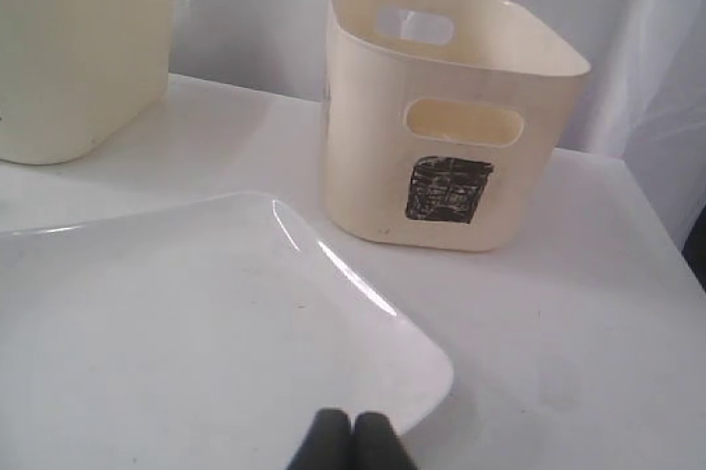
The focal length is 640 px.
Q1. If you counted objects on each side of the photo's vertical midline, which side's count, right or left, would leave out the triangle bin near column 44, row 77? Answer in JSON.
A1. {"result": "right"}

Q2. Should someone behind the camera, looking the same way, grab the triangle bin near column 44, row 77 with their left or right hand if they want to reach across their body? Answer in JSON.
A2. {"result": "right"}

